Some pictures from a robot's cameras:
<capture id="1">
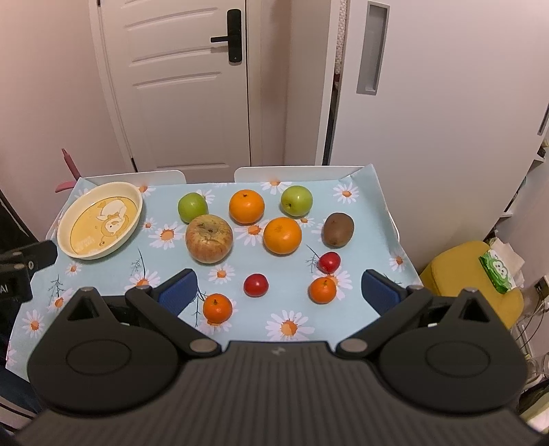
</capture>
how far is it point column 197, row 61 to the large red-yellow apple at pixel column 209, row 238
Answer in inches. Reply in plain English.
As the crow flies, point column 197, row 61 to the large red-yellow apple at pixel column 209, row 238 is 43.1 in.
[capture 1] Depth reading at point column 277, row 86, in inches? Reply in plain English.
Point column 277, row 86 lies at roughly 46.8 in from the camera.
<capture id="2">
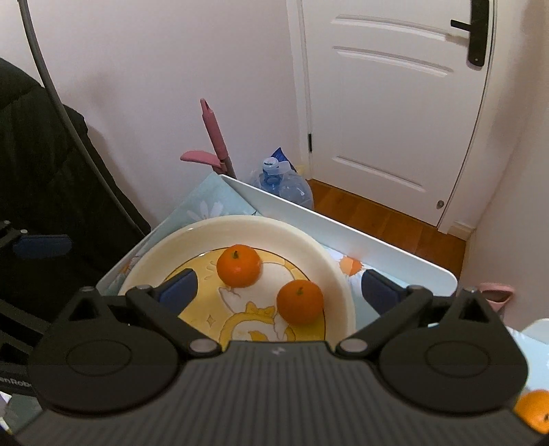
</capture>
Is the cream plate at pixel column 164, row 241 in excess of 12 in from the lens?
nope
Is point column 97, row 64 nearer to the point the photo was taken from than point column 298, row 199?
yep
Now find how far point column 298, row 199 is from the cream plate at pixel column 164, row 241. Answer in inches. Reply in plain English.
The segment joining the cream plate at pixel column 164, row 241 and point column 298, row 199 has a length of 25.3 in.
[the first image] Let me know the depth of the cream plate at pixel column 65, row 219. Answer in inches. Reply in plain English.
The camera's distance to the cream plate at pixel column 65, row 219 comes out to 15.4 in.
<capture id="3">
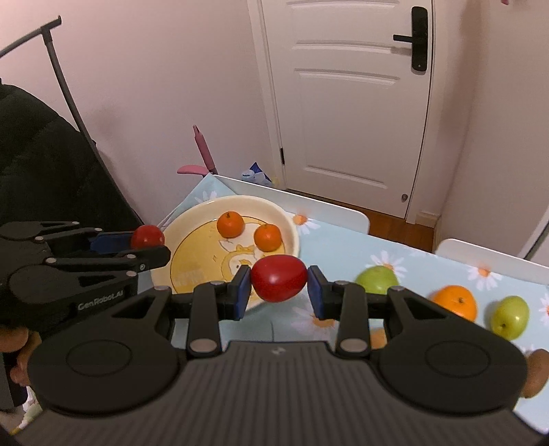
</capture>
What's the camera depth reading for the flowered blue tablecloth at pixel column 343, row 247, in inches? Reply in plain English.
The distance between the lens and the flowered blue tablecloth at pixel column 343, row 247 is 13.2 in.
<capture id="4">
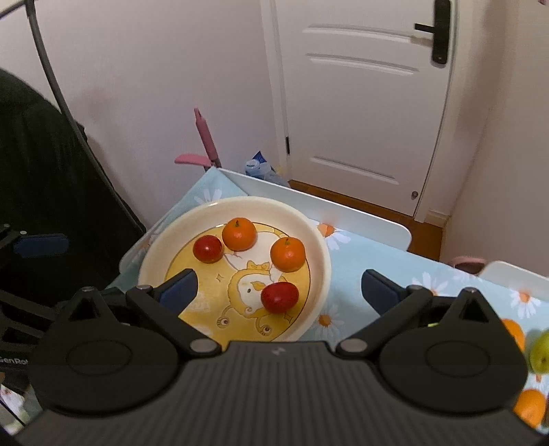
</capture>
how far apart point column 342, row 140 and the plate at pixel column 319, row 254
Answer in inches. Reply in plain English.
The plate at pixel column 319, row 254 lies at a distance from point column 342, row 140 of about 41.7 in.
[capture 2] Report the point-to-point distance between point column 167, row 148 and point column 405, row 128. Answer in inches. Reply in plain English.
In the real scene, point column 167, row 148 and point column 405, row 128 are separated by 35.8 in, point to point.
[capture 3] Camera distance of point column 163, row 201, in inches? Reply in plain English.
The camera's distance to point column 163, row 201 comes out to 35.5 in.
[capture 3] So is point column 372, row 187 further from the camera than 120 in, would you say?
nope
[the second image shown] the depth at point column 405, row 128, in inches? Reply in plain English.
From where the picture was taken, point column 405, row 128 is about 36.6 in away.
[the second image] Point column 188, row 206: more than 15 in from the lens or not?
nope
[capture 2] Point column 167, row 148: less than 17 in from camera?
nope
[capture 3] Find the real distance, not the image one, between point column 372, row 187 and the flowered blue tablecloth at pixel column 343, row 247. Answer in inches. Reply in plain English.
The actual distance between point column 372, row 187 and the flowered blue tablecloth at pixel column 343, row 247 is close to 42.6 in.
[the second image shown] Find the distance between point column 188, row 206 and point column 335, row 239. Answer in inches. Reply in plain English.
From point column 188, row 206 to point column 335, row 239 it is 5.9 in.
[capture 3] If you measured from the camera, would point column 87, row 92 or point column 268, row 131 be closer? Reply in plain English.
Between point column 87, row 92 and point column 268, row 131, the one more in the foreground is point column 87, row 92.
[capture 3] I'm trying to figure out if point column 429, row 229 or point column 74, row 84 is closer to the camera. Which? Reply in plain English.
Of point column 429, row 229 and point column 74, row 84, the camera is closer to point column 74, row 84.
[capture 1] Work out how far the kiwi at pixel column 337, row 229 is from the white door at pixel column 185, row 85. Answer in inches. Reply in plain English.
In the real scene, the kiwi at pixel column 337, row 229 and the white door at pixel column 185, row 85 are separated by 45.5 in, point to point.
